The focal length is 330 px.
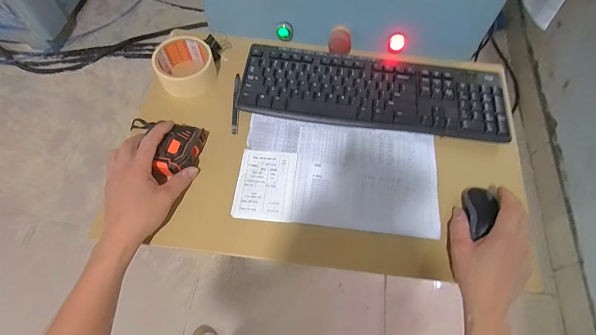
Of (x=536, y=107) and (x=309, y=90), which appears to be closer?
(x=309, y=90)

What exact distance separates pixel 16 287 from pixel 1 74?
1.238 meters

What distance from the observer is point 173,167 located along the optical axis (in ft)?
1.528

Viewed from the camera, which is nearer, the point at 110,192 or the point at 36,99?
the point at 110,192

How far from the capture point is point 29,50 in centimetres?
193.1

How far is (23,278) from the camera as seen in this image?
1517mm

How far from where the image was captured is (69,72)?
192.8 centimetres

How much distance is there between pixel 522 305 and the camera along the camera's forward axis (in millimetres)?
1245

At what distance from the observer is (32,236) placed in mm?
1538

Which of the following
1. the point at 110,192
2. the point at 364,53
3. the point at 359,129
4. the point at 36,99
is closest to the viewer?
the point at 110,192

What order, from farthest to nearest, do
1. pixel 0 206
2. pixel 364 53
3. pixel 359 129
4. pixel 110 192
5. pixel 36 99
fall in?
pixel 36 99
pixel 0 206
pixel 364 53
pixel 359 129
pixel 110 192

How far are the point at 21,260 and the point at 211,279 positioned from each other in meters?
0.893

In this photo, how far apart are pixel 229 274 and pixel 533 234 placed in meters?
1.416

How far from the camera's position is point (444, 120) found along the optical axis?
0.526m

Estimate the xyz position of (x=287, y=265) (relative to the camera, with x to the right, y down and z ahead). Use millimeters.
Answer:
(-43, 420, 1438)

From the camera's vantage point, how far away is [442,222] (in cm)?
47.5

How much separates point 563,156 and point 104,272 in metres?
1.762

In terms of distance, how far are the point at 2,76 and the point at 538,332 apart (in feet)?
9.960

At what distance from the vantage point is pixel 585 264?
51.36 inches

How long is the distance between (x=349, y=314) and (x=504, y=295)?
1092mm

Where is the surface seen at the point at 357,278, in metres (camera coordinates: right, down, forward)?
(0.255, 0.476, 1.431)

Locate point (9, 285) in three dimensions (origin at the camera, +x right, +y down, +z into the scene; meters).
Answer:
(-1.301, 0.533, 1.507)
